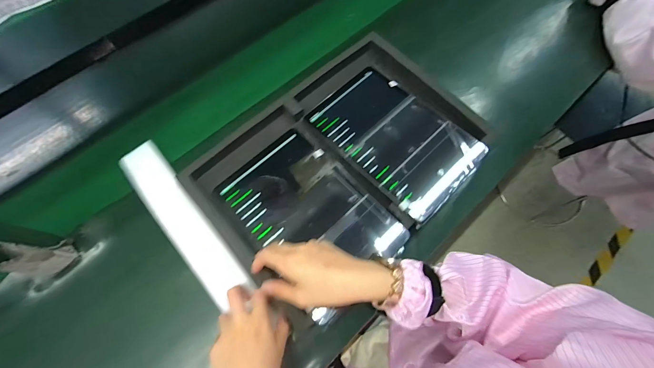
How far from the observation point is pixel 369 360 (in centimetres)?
49.2

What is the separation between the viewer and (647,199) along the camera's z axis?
2.524 feet

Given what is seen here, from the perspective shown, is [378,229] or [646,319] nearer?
[646,319]

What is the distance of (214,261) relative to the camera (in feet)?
1.364

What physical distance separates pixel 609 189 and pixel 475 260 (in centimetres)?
74.9

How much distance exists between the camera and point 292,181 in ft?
2.622

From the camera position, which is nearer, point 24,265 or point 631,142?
point 24,265

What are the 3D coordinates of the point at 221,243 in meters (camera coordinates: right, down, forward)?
(-0.153, 0.086, 0.421)

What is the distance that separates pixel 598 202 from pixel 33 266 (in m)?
1.585

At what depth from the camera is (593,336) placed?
212mm

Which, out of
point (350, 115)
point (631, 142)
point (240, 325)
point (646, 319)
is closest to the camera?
point (646, 319)

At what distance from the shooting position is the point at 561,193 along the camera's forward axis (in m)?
1.210

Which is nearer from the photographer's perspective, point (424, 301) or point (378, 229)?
point (424, 301)

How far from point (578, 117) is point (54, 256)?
1.137m

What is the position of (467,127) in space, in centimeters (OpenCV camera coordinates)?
(23.2, -9.3, 48.1)

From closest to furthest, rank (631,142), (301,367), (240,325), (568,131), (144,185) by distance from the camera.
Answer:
(240,325)
(301,367)
(144,185)
(631,142)
(568,131)

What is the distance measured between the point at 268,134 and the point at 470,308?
373 mm

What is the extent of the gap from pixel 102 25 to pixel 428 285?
3.677 feet

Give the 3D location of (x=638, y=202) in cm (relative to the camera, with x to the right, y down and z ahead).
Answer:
(84.0, 5.0, 78.6)

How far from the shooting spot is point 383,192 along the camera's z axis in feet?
1.417

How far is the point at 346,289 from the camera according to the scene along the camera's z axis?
31.4 cm

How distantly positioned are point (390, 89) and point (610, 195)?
76.8 cm

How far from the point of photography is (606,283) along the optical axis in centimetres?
118.0
